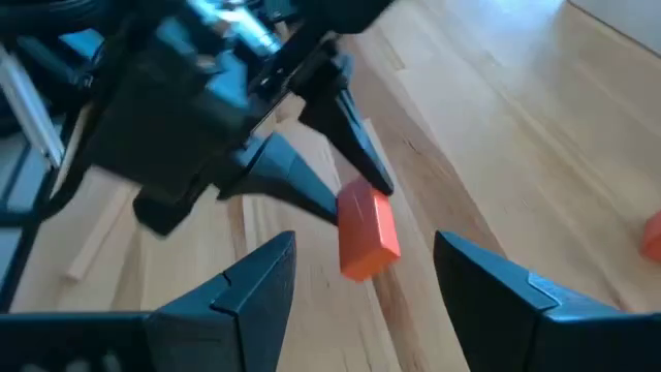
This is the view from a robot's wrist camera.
The remaining forward travel before the fingers are even with the small orange cube near column 366, row 221 is 1.6 in.
